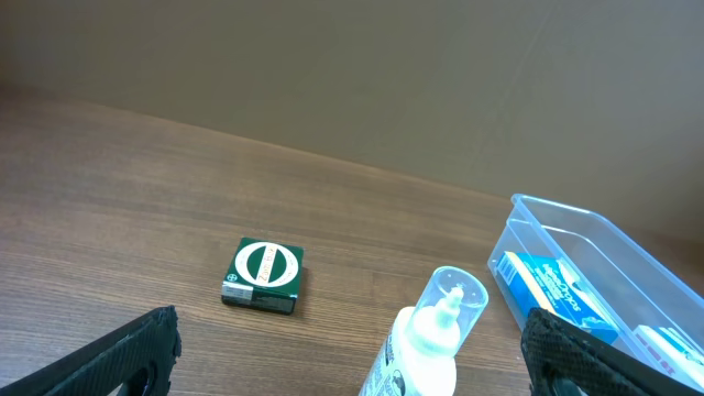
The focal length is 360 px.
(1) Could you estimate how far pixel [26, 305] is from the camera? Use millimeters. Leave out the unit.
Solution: 255
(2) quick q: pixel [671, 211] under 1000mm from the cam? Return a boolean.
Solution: True
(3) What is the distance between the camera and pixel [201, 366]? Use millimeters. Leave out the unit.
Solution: 251
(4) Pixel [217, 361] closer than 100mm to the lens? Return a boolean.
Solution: False
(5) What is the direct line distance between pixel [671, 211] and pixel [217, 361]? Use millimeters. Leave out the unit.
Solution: 850
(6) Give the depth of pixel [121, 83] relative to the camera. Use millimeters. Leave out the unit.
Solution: 548
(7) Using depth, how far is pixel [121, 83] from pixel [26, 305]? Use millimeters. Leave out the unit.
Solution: 409
